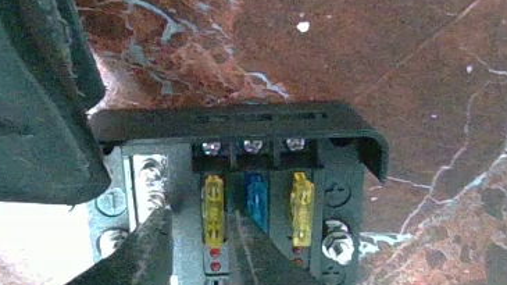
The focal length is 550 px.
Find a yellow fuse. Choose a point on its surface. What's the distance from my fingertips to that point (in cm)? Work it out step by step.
Where the fingertips would meet: at (182, 219), depth ≈ 14.9 cm
Yellow fuse: at (303, 189), depth ≈ 15.0 cm
Ahead = object depth - fingertip depth = 15.0 - 14.9 = 0.1 cm
Right of the fingertips ≈ 3.3 cm
Down from the fingertips ≈ -0.8 cm
Straight-line distance = √(ahead² + right² + down²) = √(0.1² + 3.3² + (-0.8)²) = 3.4 cm
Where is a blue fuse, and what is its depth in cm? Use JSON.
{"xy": [257, 184], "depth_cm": 15.3}
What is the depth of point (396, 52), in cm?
16.8
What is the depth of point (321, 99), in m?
0.173
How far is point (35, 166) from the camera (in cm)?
11.3
